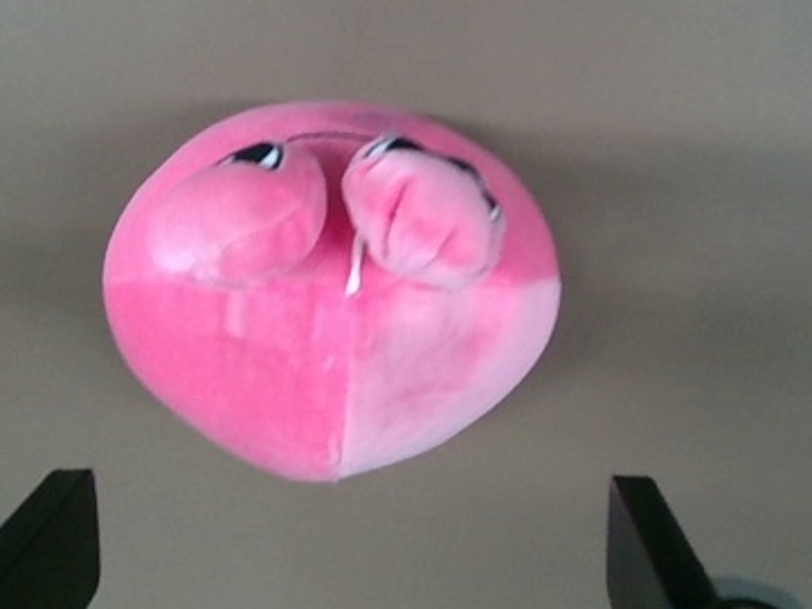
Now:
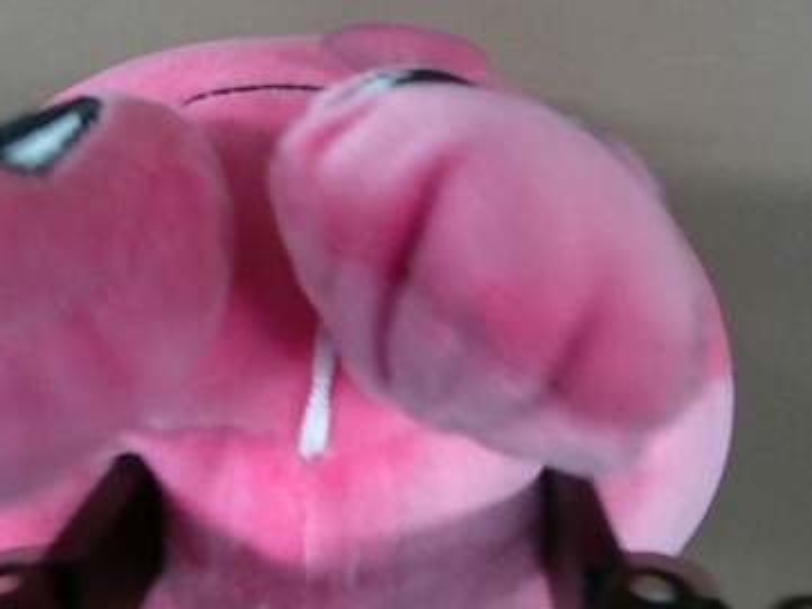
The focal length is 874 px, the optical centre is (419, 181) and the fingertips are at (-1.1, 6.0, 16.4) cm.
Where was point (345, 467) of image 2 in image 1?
[366, 299]
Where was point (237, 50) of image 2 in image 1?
[307, 111]
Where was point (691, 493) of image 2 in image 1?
[529, 337]
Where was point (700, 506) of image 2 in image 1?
[539, 350]
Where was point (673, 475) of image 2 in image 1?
[516, 324]
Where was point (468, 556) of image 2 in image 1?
[418, 346]
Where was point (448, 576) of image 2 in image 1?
[410, 354]
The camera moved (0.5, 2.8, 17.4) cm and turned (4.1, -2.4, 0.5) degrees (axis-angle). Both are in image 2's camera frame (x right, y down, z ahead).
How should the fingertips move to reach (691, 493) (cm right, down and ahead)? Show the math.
Match in image 1: (529, 337)
Lens distortion: small
Without the rotation = (529, 337) rotated by (-4.1, 2.4, -0.5) degrees = (570, 403)
Shift in x = 570 - 691 = -121 px
Pixels from centre = 570 - 419 = 151 px
Depth = (focal length × move right - pixels from centre × move ahead) / shift = (874 × 0.5 - 151 × 17.4) / (-121) = (437 - 2627.4) / (-121) = -2190.4 / (-121) = 18.1 cm
Right of the camera = (x - centre x) × depth / focal length = (691 - 419) × 18.1 / 874 = 5.6 cm
Down from the camera = (y - centre y) × depth / focal length = (493 - 181) × 18.1 / 874 = 6.5 cm
Offset = (right, down, depth) - fingertips = (5.6, 6.5, 18.1) - (-1.1, 6.0, 16.4) = (6.7, 0.5, 1.7) cm
Between the fingers? no
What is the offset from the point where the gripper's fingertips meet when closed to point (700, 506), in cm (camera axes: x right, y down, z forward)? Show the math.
Match in image 1: (539, 350)
Lens distortion: small
Without the rotation = (539, 350) rotated by (-4.1, 2.4, -0.5) degrees = (581, 416)
Shift in x = 581 - 700 = -119 px
Pixels from centre = 581 - 419 = 162 px
Depth = (focal length × move right - pixels from centre × move ahead) / shift = (874 × 0.5 - 162 × 17.4) / (-119) = (437 - 2818.8) / (-119) = -2381.8 / (-119) = 20.0 cm
Right of the camera = (x - centre x) × depth / focal length = (700 - 419) × 20.0 / 874 = 6.4 cm
Down from the camera = (y - centre y) × depth / focal length = (506 - 181) × 20.0 / 874 = 7.4 cm
Offset = (right, down, depth) - fingertips = (6.4, 7.4, 20.0) - (-1.1, 6.0, 16.4) = (7.5, 1.4, 3.6) cm
Between the fingers? no
